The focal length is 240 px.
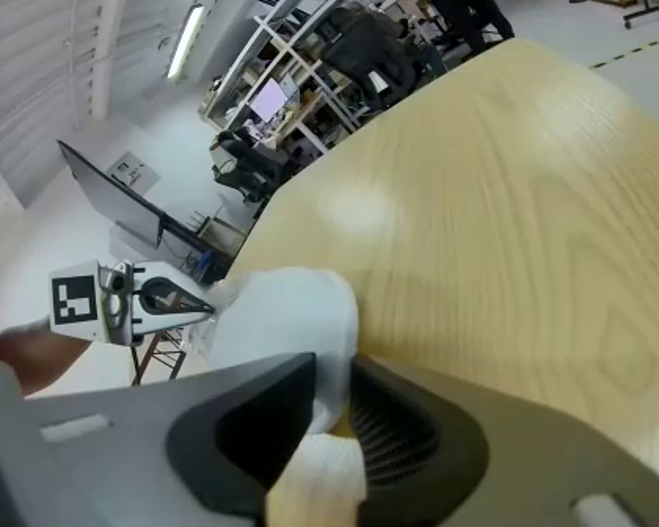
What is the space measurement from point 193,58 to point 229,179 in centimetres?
239.2

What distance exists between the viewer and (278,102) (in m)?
2.550

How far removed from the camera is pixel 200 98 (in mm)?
3253

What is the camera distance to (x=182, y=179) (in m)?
2.926

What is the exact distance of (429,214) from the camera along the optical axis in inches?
6.58

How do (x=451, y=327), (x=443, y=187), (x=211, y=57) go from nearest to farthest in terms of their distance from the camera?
(x=451, y=327) → (x=443, y=187) → (x=211, y=57)

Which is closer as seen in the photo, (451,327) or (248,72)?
(451,327)

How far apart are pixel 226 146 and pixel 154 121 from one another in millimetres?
1964

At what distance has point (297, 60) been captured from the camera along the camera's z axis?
2341mm

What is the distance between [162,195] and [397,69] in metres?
3.091

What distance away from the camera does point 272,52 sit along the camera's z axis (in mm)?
2665

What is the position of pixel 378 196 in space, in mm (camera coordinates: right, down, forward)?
(50, -68, 231)

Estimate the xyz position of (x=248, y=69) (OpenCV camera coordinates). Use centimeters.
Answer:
(-126.3, -290.8, 281.7)

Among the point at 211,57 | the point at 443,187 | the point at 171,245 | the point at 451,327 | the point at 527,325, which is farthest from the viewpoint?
the point at 211,57

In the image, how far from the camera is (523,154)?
12.4 centimetres

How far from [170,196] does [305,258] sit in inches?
133.62

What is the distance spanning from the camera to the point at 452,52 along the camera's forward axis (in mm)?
1778

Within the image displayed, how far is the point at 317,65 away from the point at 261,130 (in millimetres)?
1154

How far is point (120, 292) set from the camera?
0.226 m

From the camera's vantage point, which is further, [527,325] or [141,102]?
[141,102]

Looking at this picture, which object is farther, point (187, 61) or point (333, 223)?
point (187, 61)

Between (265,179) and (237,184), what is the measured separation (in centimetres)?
92.6

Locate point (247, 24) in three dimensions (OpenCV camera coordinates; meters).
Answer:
(-1.374, -3.781, 2.590)
